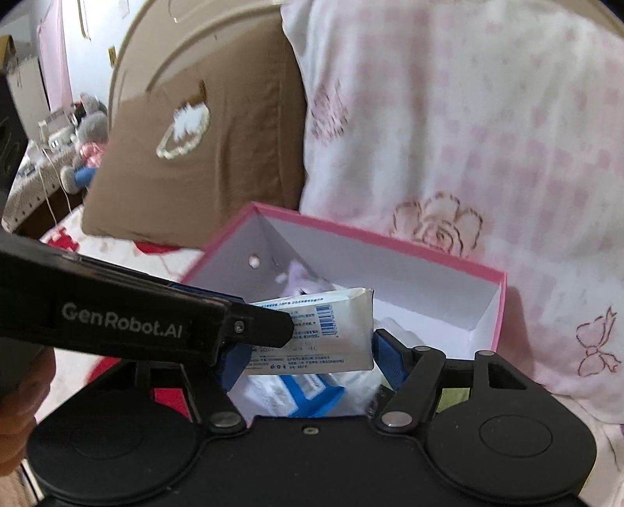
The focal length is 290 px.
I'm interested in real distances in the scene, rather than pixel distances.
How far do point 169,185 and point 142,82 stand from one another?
17.29 inches

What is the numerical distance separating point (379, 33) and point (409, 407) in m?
0.291

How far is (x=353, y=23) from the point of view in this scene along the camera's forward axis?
0.203 metres

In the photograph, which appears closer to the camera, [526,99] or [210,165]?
[526,99]

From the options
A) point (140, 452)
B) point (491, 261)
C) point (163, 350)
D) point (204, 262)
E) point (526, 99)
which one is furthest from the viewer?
point (204, 262)

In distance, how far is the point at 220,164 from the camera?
0.360 m

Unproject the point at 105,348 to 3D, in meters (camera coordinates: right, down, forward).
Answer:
(-0.055, 0.021, 0.062)

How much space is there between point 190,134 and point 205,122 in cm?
4.3

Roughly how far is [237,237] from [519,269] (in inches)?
11.93

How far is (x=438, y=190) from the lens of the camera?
0.828ft

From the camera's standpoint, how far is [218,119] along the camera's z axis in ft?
1.145

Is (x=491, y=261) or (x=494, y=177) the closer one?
(x=494, y=177)

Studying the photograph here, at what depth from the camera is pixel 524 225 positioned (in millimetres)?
207

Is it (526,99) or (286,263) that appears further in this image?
(286,263)

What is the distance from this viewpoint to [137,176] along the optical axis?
1.540 feet

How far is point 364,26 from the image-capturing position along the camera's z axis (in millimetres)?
200

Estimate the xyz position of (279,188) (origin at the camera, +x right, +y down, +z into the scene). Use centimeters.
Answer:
(-4.1, -10.8, 37.4)

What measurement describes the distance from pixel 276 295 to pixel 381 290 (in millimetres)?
136

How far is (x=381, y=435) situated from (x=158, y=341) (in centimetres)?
5.8

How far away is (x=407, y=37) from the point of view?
18.8 cm

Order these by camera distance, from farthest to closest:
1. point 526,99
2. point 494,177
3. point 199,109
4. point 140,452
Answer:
point 199,109 > point 494,177 > point 526,99 > point 140,452

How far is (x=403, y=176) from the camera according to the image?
26.5 cm

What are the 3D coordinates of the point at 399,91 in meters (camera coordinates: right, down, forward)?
(0.083, -0.166, 0.222)
